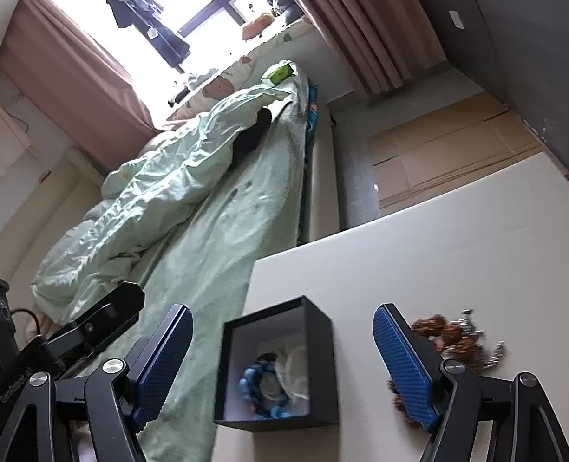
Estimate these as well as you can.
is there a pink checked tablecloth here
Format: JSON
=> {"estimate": false}
